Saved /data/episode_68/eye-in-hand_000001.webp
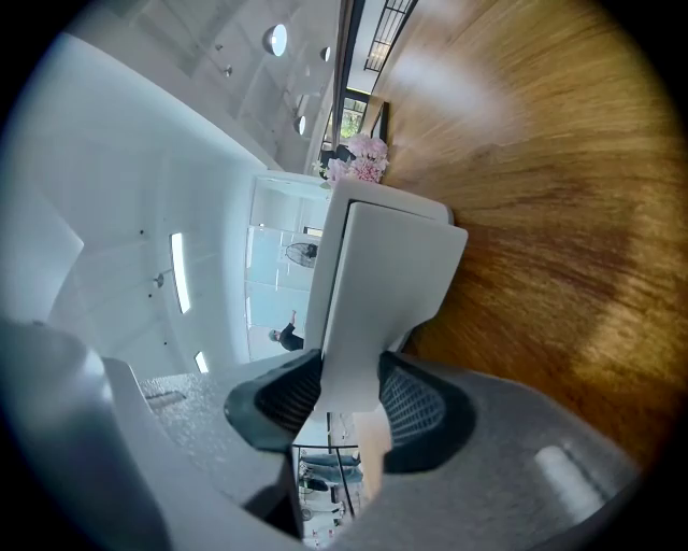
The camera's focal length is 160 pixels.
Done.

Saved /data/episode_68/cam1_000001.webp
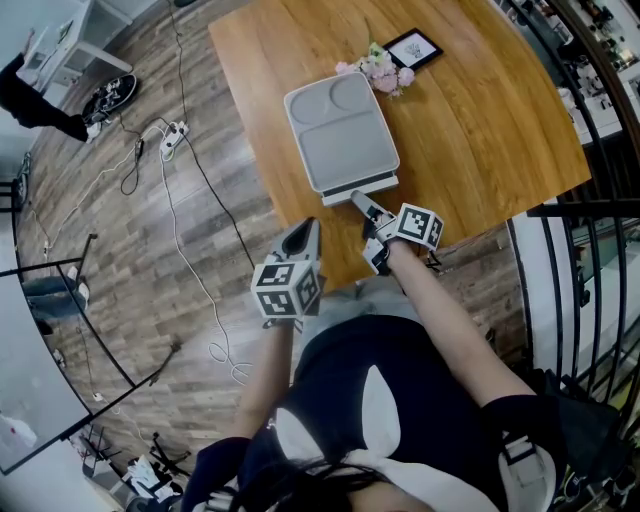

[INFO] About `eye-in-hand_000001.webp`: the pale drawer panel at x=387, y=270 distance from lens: 0.08 metres.
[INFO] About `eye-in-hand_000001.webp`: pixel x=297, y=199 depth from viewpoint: 3.39 metres.
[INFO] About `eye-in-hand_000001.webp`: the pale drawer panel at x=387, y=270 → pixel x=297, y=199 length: 3.88 metres.
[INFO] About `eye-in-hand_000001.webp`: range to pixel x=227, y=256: 2.89 metres.
